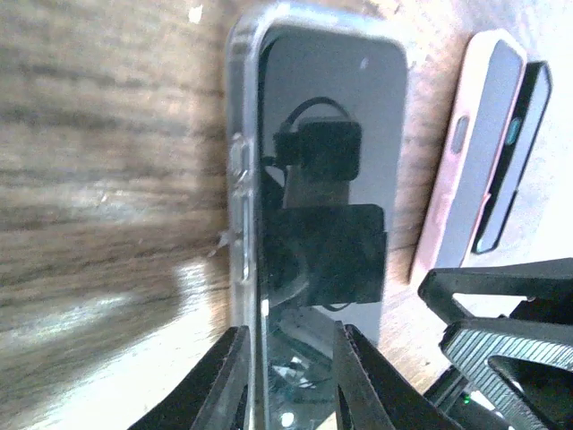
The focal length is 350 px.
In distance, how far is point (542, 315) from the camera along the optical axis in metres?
0.16

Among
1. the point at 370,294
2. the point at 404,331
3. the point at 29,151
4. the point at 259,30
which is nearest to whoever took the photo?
the point at 29,151

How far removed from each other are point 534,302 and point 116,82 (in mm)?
191

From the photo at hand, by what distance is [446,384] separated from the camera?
1.358 ft

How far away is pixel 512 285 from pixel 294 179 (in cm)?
11.7

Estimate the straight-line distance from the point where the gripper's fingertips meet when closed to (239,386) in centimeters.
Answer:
2.0

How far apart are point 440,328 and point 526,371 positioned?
18.0 centimetres

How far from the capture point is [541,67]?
0.25 m

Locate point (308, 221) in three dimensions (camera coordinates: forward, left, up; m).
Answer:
(0.110, -0.006, -0.001)

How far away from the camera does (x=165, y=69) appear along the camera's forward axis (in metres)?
0.08

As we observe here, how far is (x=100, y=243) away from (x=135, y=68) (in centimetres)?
3.8

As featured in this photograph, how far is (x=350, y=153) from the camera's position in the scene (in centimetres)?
11.3

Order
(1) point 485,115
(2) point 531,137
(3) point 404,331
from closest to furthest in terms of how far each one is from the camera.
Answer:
(1) point 485,115, (3) point 404,331, (2) point 531,137

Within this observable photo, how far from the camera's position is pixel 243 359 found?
8.3cm

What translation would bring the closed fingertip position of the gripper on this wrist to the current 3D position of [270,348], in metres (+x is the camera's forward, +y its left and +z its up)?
(0.017, 0.007, -0.007)

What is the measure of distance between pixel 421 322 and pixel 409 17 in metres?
0.21

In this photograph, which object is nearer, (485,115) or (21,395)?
(21,395)

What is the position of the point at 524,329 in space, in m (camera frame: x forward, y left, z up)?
(0.121, -0.082, -0.039)

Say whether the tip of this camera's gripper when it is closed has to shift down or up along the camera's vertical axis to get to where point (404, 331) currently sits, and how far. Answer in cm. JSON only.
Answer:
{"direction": "down", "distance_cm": 4.5}

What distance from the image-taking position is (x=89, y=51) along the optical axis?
0.07 meters

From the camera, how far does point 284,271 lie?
0.11 meters

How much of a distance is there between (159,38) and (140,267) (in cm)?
5.2

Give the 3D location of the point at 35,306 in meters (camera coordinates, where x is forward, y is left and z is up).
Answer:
(0.071, 0.052, -0.018)

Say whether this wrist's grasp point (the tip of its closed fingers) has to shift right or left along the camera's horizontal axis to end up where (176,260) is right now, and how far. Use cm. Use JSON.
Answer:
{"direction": "left", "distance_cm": 3.1}

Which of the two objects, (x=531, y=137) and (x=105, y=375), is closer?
(x=105, y=375)

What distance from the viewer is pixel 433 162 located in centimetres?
19.4

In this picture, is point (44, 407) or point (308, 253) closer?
point (44, 407)
